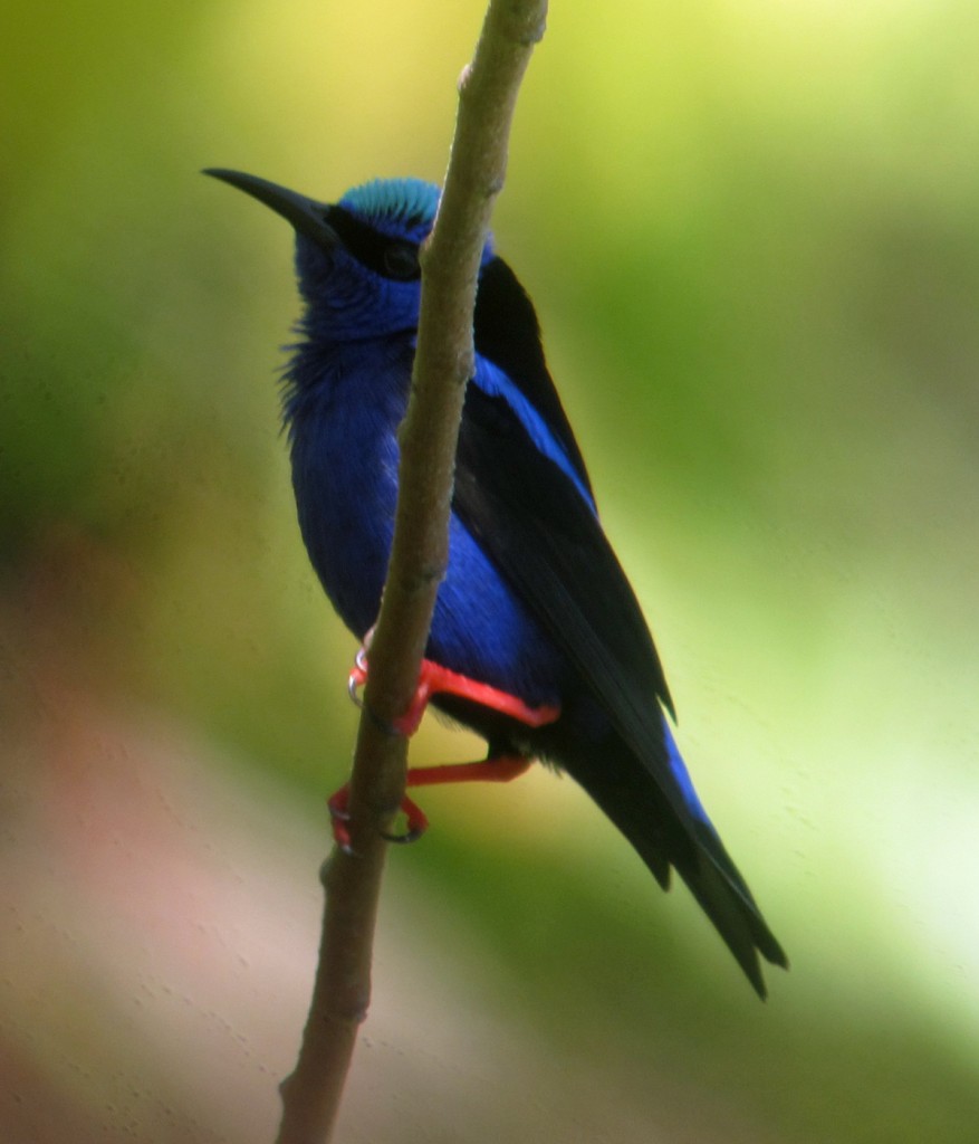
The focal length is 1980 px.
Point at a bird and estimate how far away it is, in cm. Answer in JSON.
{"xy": [502, 534], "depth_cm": 23.3}
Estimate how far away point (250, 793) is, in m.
0.231
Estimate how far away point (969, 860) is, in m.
0.229
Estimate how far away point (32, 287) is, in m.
0.239
